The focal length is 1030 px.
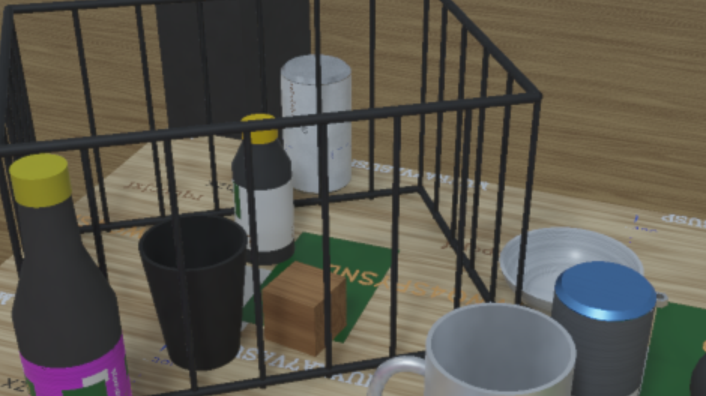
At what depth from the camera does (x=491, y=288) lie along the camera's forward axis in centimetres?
83.5

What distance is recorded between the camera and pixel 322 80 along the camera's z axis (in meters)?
0.956

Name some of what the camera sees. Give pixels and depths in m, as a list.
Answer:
- cup (203,287): 0.733 m
- cube (302,308): 0.778 m

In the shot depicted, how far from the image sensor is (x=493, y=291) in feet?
2.742

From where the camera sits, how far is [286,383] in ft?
2.507

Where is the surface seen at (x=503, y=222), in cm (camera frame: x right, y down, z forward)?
(14.2, 2.3, 96.9)

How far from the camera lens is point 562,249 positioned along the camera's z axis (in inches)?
35.08

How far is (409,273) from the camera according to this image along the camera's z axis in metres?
0.894

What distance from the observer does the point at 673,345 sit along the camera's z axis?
803 mm

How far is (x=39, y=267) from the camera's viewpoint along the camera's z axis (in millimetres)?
587

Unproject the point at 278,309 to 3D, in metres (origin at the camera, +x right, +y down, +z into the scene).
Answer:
(-0.057, 0.086, 0.792)
